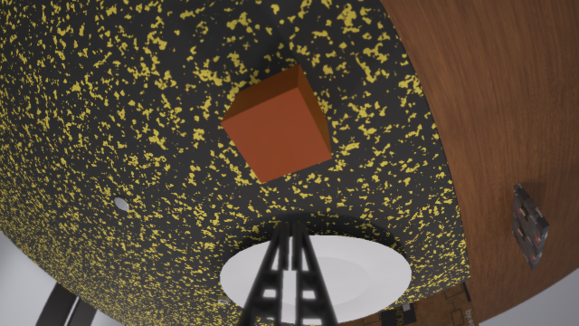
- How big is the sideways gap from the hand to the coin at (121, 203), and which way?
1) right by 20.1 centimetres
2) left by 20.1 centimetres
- 2) left by 20.1 centimetres
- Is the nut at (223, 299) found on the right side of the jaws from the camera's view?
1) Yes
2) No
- 2) No
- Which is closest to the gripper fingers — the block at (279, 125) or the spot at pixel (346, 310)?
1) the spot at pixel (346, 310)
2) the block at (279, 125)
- 2) the block at (279, 125)
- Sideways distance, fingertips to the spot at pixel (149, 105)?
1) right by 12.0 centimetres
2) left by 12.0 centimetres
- 2) left by 12.0 centimetres
